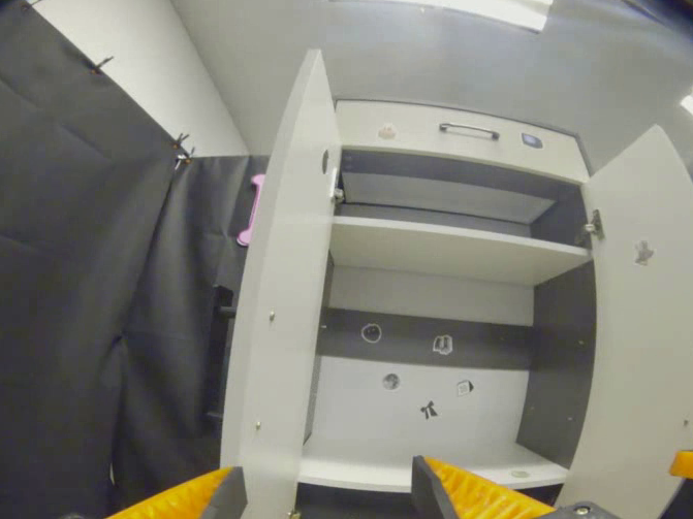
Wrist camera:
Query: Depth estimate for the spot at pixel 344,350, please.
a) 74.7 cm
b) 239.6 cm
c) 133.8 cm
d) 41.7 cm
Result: a)
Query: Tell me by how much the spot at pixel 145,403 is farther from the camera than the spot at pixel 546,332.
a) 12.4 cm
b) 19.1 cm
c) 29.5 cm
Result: a)
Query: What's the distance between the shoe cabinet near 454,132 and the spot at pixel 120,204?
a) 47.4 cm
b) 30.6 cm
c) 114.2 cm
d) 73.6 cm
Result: c)
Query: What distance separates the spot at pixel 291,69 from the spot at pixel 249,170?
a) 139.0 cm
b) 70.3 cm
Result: a)
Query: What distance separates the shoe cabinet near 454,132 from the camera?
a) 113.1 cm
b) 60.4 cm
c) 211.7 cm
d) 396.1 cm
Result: b)
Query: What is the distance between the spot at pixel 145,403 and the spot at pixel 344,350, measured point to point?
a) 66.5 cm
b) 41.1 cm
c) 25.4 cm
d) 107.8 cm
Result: a)
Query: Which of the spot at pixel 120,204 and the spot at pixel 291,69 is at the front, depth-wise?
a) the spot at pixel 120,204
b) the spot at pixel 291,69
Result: a)
